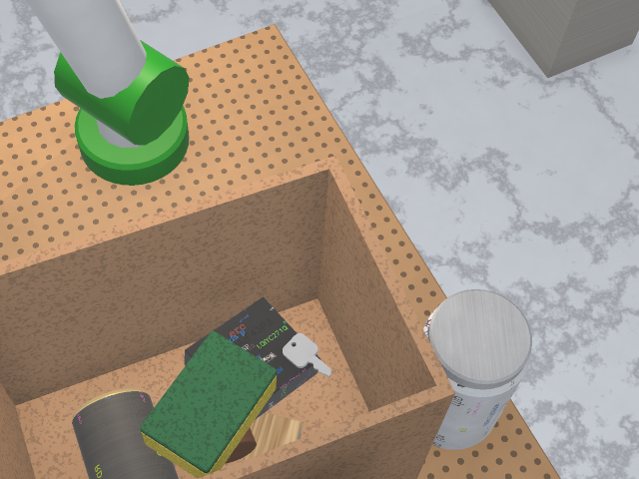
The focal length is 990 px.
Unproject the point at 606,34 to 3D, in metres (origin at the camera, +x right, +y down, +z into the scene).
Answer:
(0.627, -0.448, 2.164)

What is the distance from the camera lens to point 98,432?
782mm

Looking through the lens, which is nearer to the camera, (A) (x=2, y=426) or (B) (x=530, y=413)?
(A) (x=2, y=426)

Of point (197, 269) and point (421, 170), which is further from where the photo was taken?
point (421, 170)

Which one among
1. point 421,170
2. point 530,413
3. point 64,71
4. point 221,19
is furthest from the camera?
point 221,19

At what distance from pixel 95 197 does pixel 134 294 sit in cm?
22.2

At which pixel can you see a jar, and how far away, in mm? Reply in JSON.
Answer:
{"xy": [477, 361], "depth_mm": 729}

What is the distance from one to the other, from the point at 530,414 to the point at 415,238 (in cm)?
41.6

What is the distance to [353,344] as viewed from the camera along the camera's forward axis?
0.84m

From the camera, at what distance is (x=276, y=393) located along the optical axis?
2.521 ft

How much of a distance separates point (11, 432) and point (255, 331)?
204mm

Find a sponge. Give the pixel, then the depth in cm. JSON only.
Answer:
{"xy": [209, 406], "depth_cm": 71.4}

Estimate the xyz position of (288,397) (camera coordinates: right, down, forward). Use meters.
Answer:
(-0.028, 0.138, 0.869)

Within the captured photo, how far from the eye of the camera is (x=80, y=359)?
0.83 m

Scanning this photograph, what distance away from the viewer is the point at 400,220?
201.1cm

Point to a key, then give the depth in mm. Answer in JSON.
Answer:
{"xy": [305, 353], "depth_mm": 779}

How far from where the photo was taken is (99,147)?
3.121ft

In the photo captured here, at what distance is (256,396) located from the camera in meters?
0.72

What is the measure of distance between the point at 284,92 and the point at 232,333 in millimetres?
339

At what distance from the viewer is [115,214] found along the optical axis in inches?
37.64
